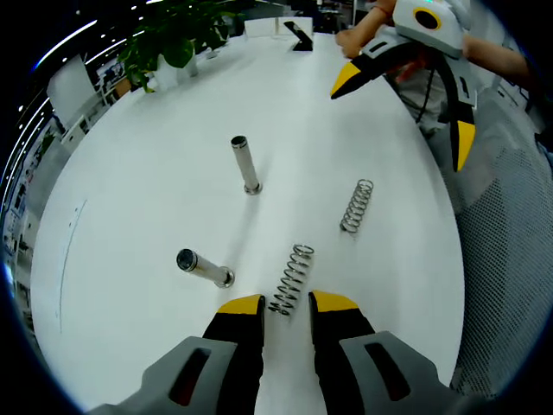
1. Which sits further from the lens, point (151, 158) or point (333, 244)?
Point (151, 158)
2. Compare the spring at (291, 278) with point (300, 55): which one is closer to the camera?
The spring at (291, 278)
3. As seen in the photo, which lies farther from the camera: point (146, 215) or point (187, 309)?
Point (146, 215)
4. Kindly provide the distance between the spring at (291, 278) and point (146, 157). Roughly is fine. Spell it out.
Twenty-seven centimetres
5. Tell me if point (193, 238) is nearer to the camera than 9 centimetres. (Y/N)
N
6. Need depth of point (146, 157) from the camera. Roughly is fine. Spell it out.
Twenty-one centimetres
